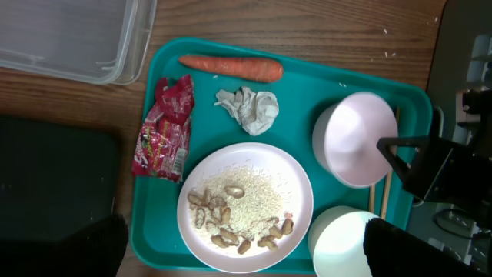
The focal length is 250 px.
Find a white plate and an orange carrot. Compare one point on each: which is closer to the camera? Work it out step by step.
White plate: at (260, 156), depth ~ 34.0 cm
Orange carrot: at (257, 69), depth ~ 30.5 cm
Compare the depths: 30.5 < 34.0
Closer: orange carrot
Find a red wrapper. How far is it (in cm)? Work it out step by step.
Location: (163, 142)
Opposite edges: (157, 176), (173, 86)
Size in pixels = sqrt((173 - 157)**2 + (176 - 86)**2) = 91 px
True size ~ 11.1 cm
Distance from the camera = focal length * true size / size in pixels = 250 * 11.1 / 91 = 30.5 cm
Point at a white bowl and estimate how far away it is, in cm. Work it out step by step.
Location: (357, 121)
Opposite edges: (321, 163), (395, 120)
Size in pixels = sqrt((395 - 321)**2 + (163 - 120)**2) = 86 px
True size ~ 11.2 cm
Distance from the camera = focal length * true size / size in pixels = 250 * 11.2 / 86 = 32.6 cm
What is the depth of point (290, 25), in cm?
33.5
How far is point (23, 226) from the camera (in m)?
0.300
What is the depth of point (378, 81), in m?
0.353
